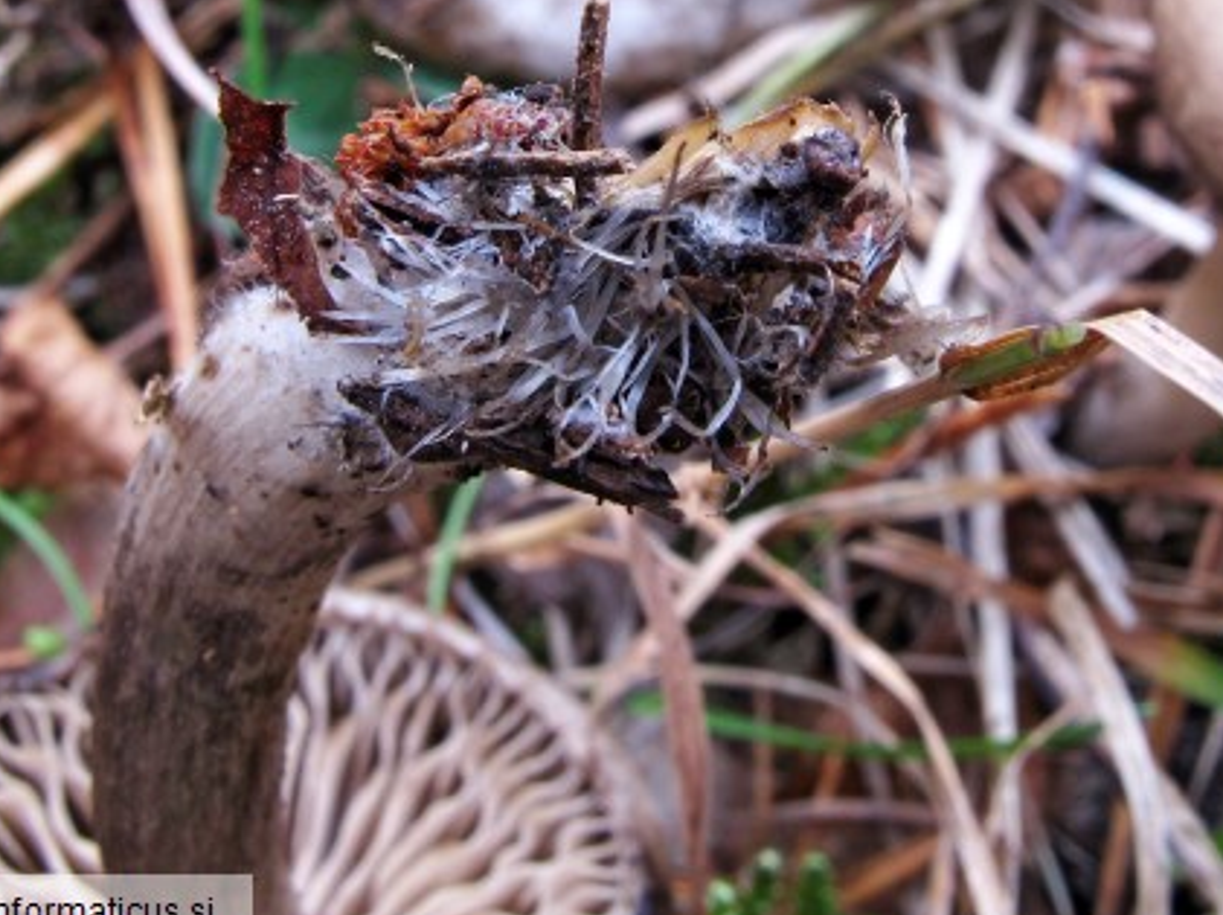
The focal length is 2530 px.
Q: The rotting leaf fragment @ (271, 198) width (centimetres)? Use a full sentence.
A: The physical width of the rotting leaf fragment @ (271, 198) comes out to 0.6 cm.
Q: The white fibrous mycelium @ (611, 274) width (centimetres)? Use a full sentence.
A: The physical width of the white fibrous mycelium @ (611, 274) comes out to 1.8 cm.
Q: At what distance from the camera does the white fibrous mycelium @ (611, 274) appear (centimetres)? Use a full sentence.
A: The white fibrous mycelium @ (611, 274) is at a depth of 12.8 cm.
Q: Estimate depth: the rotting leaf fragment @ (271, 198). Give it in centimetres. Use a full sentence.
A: The rotting leaf fragment @ (271, 198) sits 13.2 cm from the camera.
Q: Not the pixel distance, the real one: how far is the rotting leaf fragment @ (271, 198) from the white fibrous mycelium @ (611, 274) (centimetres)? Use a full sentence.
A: The vector from the rotting leaf fragment @ (271, 198) to the white fibrous mycelium @ (611, 274) has a length of 1.8 cm.
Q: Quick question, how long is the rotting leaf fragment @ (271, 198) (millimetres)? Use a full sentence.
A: The span of the rotting leaf fragment @ (271, 198) along its longest direction is 14 mm.
